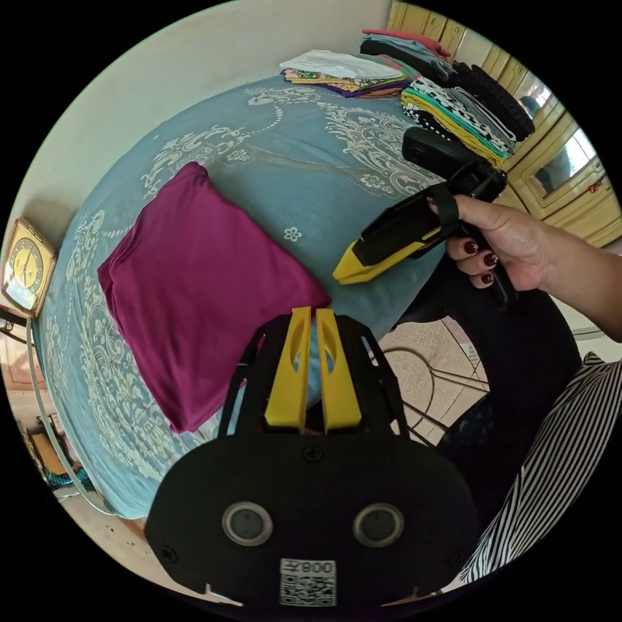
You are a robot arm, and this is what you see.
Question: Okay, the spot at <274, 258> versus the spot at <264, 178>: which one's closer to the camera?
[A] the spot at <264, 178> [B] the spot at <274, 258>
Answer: B

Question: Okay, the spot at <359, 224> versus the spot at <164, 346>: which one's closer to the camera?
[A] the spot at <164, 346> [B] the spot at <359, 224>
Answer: A

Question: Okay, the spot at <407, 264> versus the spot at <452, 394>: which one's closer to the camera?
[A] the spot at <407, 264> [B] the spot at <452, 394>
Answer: A

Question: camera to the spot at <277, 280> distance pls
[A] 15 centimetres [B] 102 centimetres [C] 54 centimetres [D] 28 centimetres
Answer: D

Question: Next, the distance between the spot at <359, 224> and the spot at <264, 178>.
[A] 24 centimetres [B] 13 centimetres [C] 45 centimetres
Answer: A

